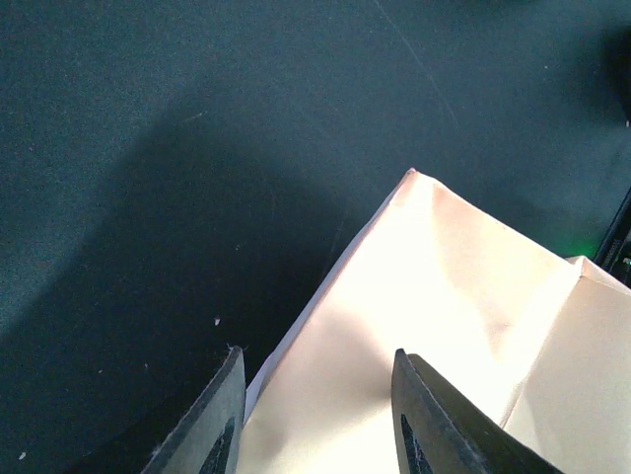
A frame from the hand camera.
> How much lateral travel brings the tool tip in line with the paper bag at [444, 287], in cm? Count right as positive.
+3
> Guess how far the paper bag at [444, 287] is from the lens. (Unit: cm)
11
